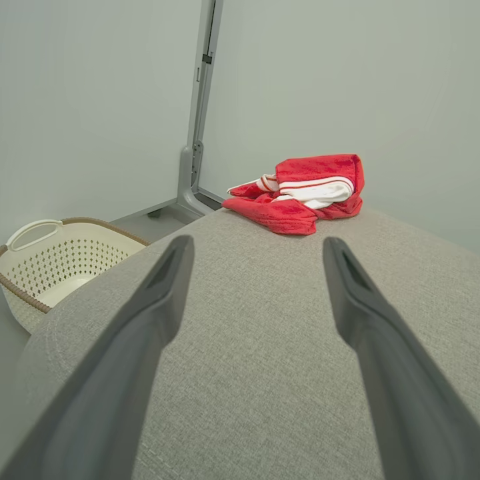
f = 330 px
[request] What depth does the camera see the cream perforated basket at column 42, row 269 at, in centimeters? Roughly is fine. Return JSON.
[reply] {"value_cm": 70}
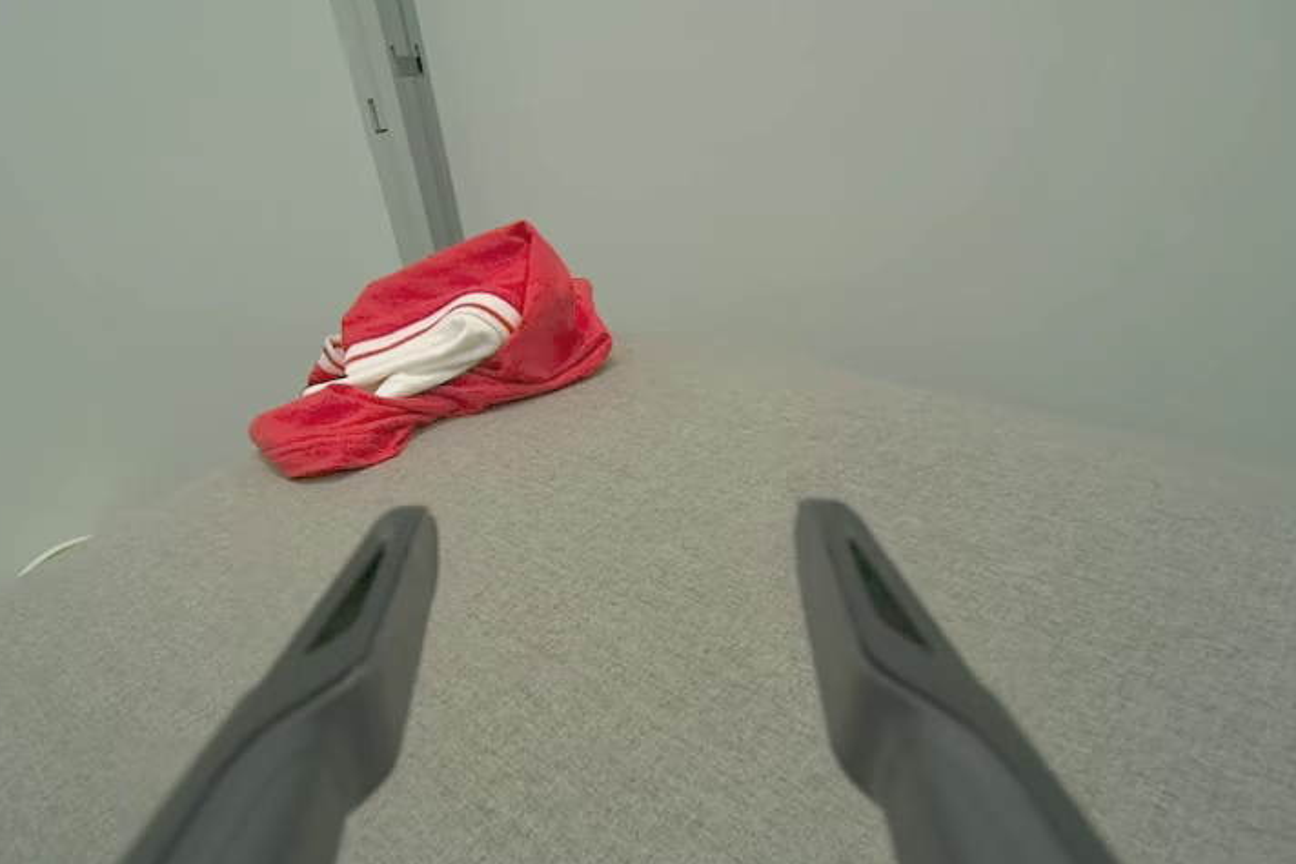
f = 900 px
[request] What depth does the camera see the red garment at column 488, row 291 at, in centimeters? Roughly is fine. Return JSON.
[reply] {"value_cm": 48}
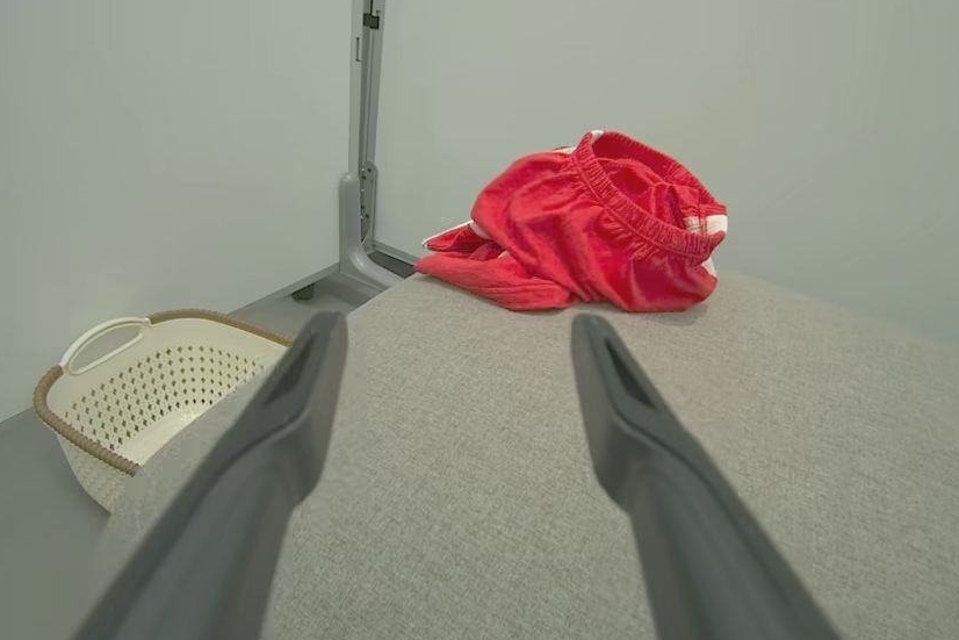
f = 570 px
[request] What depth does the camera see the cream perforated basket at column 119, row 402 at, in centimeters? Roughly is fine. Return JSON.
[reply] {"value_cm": 72}
